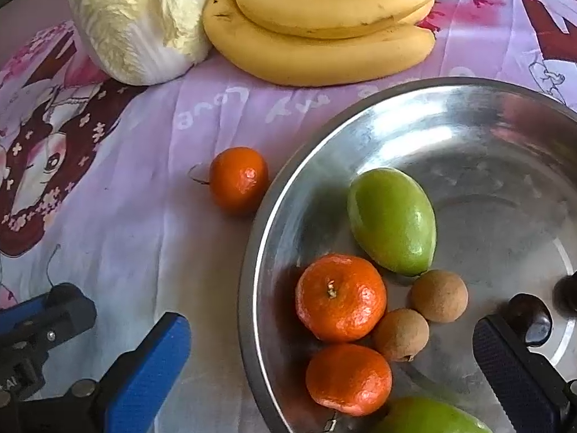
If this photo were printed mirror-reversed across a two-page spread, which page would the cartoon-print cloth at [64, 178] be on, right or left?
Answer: Right.
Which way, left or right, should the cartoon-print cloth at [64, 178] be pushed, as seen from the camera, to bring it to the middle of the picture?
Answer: Right.
